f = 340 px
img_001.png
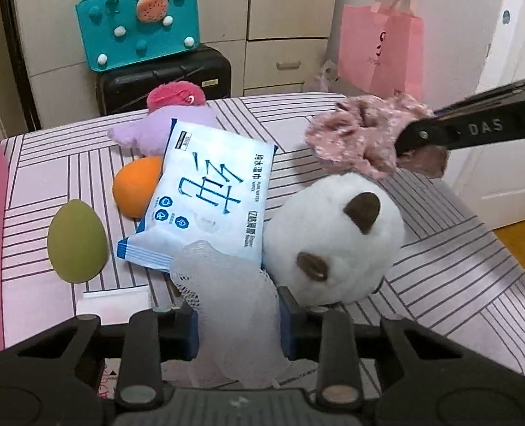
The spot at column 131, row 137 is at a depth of 27.3 centimeters.
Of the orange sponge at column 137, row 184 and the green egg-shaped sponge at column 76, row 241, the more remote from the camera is the orange sponge.
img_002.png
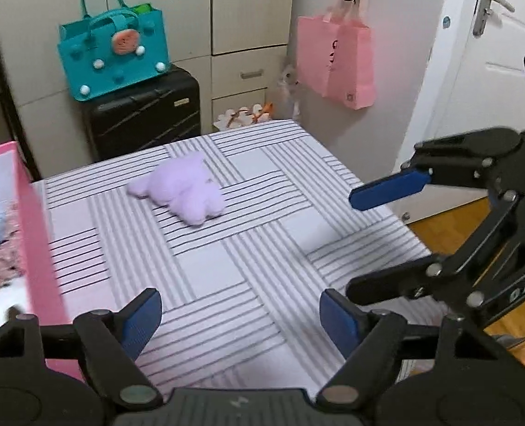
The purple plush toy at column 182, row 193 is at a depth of 37.9 centimeters.
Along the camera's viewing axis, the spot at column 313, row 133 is 133.7 centimeters out.
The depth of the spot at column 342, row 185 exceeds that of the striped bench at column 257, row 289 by 12.8 centimeters.
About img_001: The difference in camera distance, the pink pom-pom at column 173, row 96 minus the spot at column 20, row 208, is 7.8 centimeters.
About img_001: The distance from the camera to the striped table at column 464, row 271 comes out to 23.7 centimeters.
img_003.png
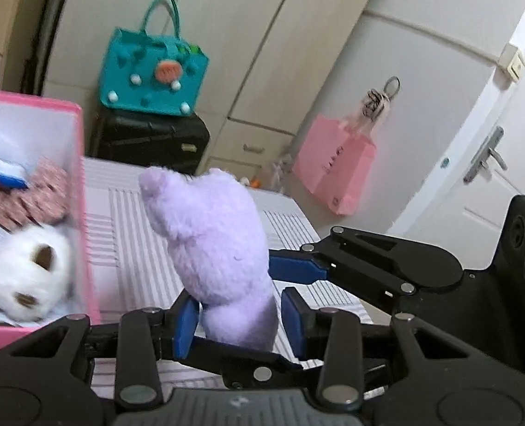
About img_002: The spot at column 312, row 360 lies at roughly 28.5 centimeters from the camera.
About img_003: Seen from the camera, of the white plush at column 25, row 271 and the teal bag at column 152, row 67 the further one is the teal bag.
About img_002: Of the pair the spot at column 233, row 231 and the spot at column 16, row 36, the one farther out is the spot at column 16, row 36.
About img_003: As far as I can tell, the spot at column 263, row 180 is 150.0 centimeters from the camera.
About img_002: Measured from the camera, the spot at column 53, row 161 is 104.2 centimeters away.
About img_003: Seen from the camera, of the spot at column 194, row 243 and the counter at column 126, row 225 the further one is the counter at column 126, row 225.
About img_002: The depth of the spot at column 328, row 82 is 106.1 centimeters.
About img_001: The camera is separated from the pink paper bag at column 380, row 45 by 87.3 centimeters.
